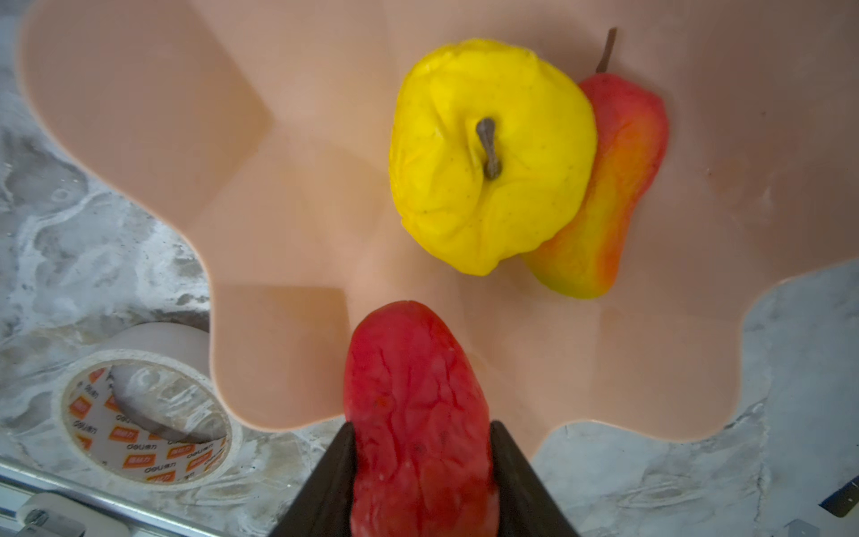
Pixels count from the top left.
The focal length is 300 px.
Question: Taking the camera as the origin, where is the tape roll? Express it as x, y, z in cm along x right, y up, z backward.
Answer: (-16.9, -10.1, -17.5)

